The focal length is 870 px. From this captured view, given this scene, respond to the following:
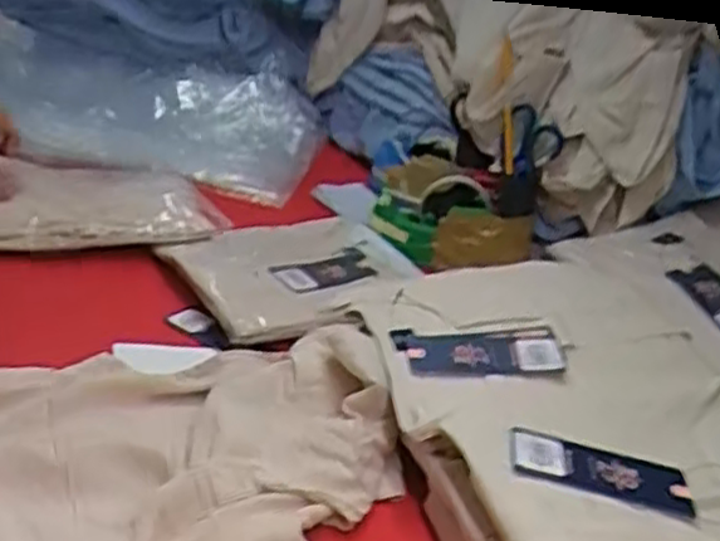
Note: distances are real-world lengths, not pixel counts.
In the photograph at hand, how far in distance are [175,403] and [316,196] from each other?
1.813 feet

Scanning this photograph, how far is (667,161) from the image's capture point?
0.941 meters

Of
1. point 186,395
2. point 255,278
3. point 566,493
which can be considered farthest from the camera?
point 255,278

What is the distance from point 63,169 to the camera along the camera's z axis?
98.5 cm

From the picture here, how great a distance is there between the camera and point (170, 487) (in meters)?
0.569

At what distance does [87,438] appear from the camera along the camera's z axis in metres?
0.637

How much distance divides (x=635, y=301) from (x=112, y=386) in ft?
1.499

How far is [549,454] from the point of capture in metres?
0.576

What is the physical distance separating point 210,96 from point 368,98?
243 mm

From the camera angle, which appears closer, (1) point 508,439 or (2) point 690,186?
(1) point 508,439

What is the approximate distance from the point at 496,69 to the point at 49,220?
52.4 centimetres

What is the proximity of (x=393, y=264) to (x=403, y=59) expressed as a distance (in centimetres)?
41.6

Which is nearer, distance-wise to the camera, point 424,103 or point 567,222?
point 567,222

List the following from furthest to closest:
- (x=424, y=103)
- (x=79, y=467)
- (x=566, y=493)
(x=424, y=103)
(x=79, y=467)
(x=566, y=493)

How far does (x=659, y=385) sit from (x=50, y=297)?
0.619m

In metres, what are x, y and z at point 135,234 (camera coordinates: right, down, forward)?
(-0.233, -0.037, 0.898)

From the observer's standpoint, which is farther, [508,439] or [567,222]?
[567,222]

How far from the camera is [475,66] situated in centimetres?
101.8

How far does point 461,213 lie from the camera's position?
1027mm

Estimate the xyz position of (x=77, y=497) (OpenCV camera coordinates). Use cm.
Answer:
(-19.4, 15.6, 59.3)

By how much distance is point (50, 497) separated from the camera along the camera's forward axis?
0.588 metres

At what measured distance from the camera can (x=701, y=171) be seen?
3.092ft

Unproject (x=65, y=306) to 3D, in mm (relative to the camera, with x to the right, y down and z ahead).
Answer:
(-322, 39, 946)
